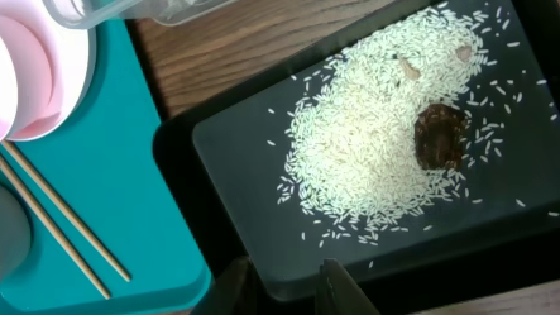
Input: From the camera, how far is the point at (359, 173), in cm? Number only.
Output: 29.8
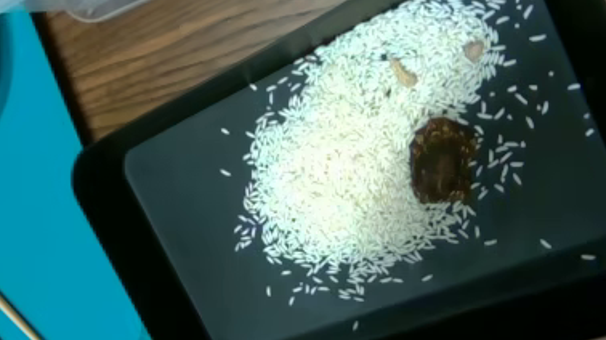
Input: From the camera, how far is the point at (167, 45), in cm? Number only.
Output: 29.8
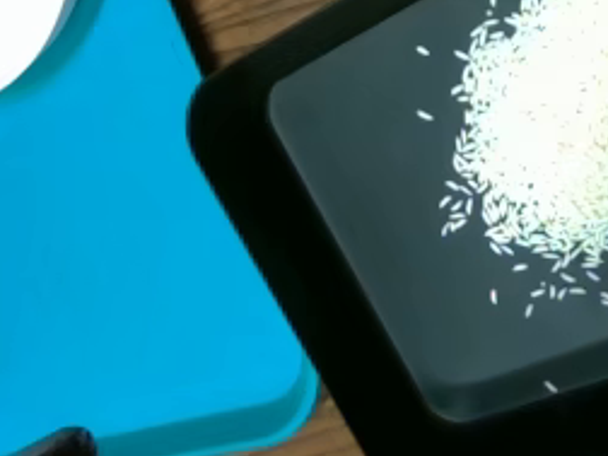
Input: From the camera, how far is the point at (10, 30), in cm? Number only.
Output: 36.1
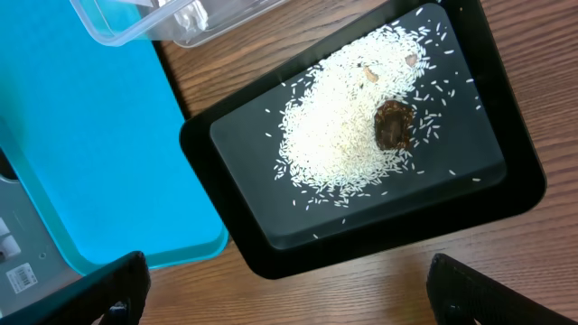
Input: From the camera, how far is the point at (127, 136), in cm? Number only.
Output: 35.5
